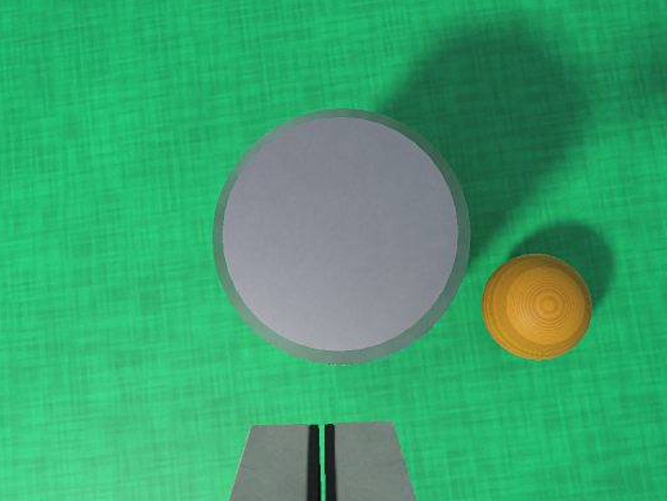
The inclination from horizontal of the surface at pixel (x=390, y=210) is 0°.
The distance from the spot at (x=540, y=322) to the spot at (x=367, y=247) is 4 inches.
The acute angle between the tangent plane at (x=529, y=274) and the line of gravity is 52°.
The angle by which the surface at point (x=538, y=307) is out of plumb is 80°.
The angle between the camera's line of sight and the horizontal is 82°.
